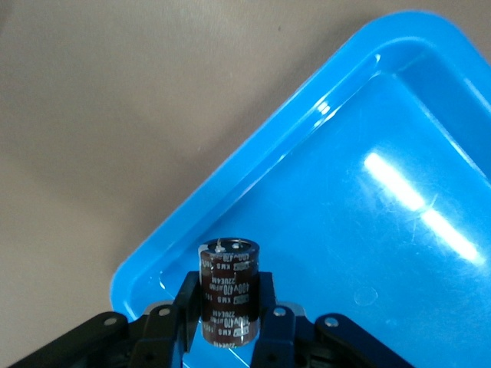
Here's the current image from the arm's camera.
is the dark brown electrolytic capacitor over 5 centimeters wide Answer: No
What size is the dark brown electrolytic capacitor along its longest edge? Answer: 5.2 centimeters
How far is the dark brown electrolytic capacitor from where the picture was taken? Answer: 13.5 centimeters
